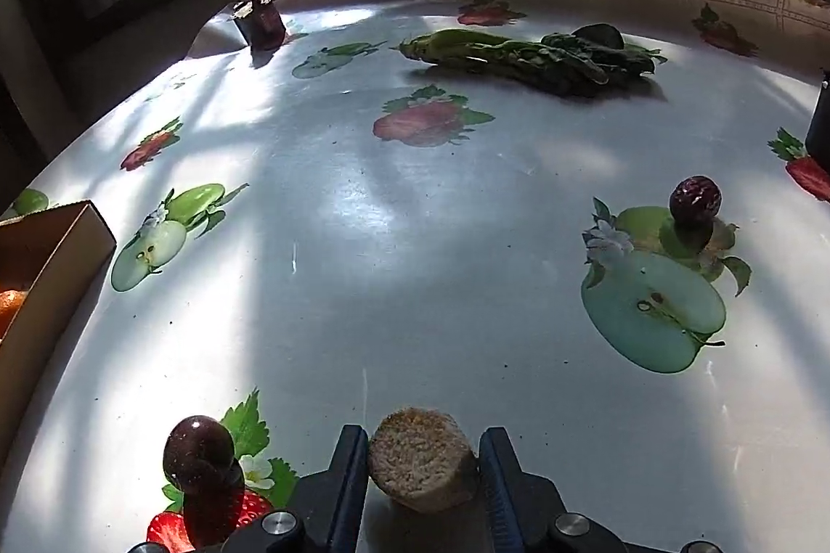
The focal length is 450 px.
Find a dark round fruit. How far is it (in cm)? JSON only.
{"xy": [200, 448], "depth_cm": 12.5}
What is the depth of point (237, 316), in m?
0.181
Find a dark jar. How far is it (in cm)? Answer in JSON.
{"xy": [261, 18], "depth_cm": 44.4}
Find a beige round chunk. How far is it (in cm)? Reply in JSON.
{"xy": [421, 468], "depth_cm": 11.2}
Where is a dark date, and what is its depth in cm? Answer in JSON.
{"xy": [696, 199], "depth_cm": 16.1}
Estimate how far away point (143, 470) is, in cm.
14.2
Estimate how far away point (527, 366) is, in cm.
14.6
